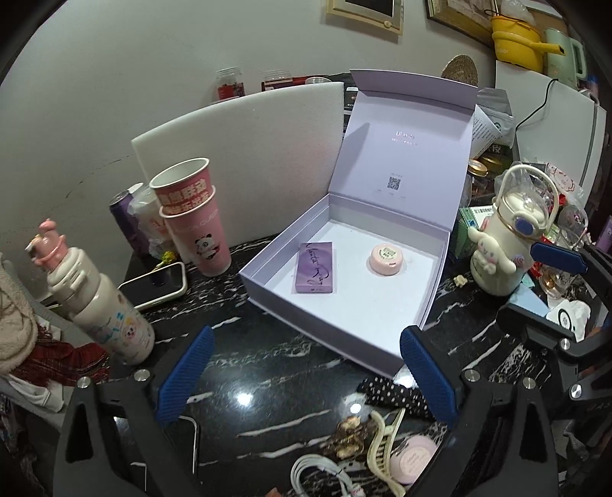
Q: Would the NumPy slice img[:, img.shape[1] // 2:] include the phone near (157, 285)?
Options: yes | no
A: no
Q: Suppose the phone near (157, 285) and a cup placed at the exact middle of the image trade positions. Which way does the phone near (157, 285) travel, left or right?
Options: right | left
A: right
